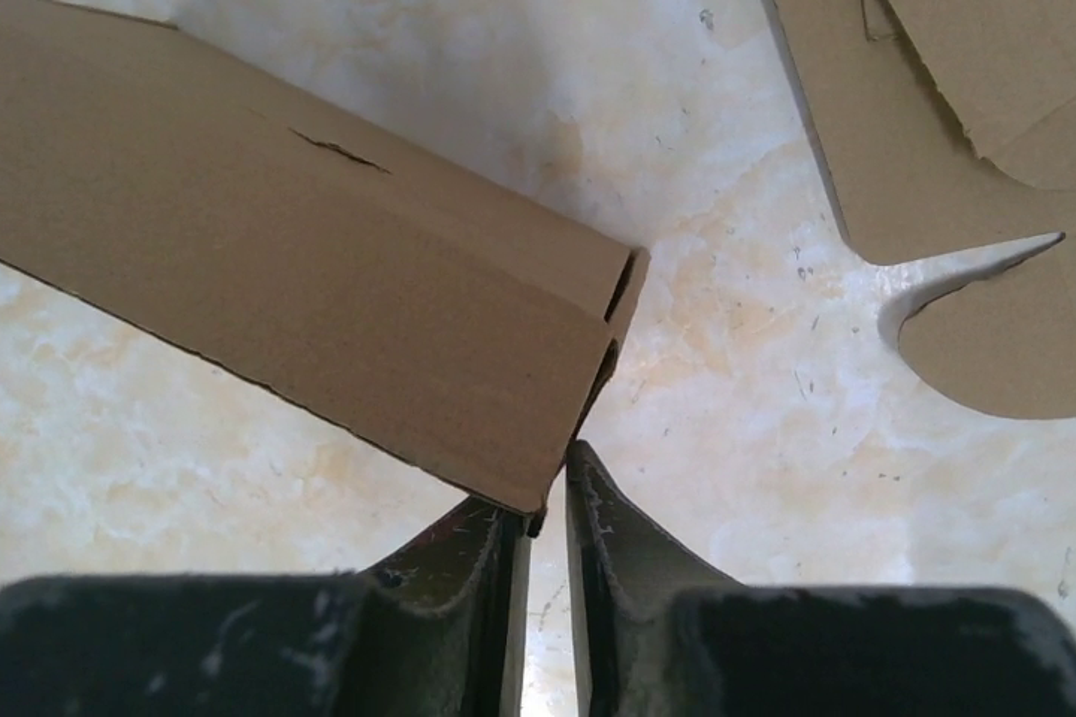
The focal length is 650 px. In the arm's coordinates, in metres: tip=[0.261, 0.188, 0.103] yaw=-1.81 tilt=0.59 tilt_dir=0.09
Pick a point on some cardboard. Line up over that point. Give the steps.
Cardboard: at (150, 175)
Going straight down, the gripper lands at: (606, 344)
Error right in the image ≈ -0.079 m
Error up in the image ≈ 0.061 m
Image right, in the arm's axes = (cos(yaw), sin(yaw)) = (cos(-1.81), sin(-1.81)) = (-0.237, -0.972)
Image up, in the arm's axes = (-sin(yaw), cos(yaw)) = (0.972, -0.237)
Move = error right × image right + error up × image up = -0.079 × (-0.237, -0.972) + 0.061 × (0.972, -0.237) = (0.078, 0.062) m
Target = tip + move = (0.261, 0.188) + (0.078, 0.062) = (0.339, 0.250) m
Distance to move = √(0.078² + 0.062²) = 0.100 m
Lined up before moving (within 0.02 m)? 0.100 ≥ 0.02, so no
